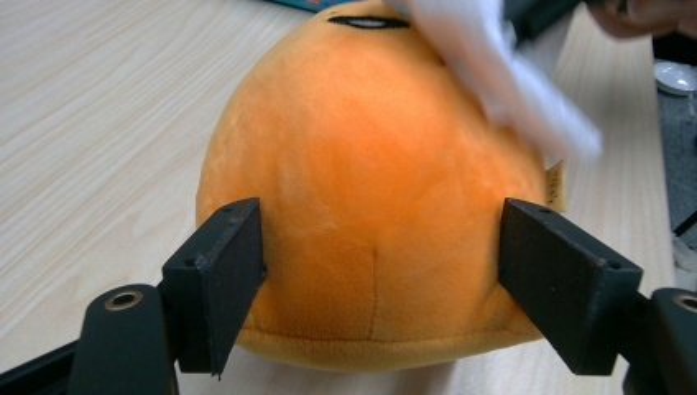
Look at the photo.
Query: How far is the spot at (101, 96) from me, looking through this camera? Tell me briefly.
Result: About 24.4 cm.
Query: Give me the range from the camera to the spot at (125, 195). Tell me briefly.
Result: Roughly 19.5 cm.
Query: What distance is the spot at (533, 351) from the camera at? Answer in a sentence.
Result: The spot at (533, 351) sits about 14.8 cm away.
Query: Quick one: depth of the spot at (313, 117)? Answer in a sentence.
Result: I'd estimate 9.1 cm.
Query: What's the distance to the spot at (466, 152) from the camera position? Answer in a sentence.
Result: It's 9.0 cm away.
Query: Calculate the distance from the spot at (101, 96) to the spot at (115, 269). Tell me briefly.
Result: Estimated: 14.1 cm.
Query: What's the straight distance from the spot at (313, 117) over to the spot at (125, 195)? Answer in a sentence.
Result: I'd say 15.5 cm.
